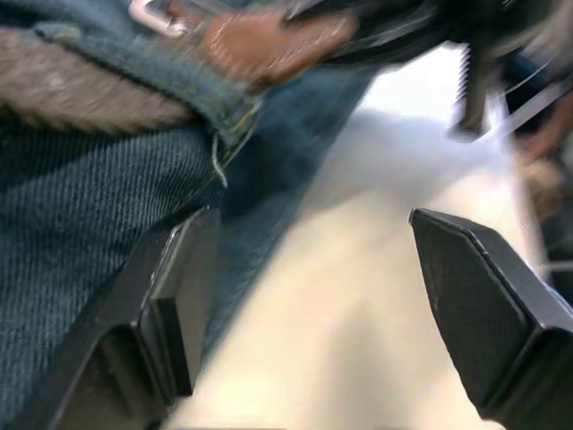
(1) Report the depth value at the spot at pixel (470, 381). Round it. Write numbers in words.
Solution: three inches
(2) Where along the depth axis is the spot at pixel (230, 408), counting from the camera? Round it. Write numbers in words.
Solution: four inches
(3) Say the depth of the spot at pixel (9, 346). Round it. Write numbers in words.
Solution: three inches
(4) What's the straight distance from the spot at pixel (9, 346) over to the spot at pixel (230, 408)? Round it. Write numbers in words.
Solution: two inches
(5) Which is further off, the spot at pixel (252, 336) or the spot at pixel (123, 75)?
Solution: the spot at pixel (252, 336)
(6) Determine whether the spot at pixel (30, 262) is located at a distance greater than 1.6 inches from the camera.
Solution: yes
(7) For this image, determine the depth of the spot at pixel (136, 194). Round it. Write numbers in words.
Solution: three inches
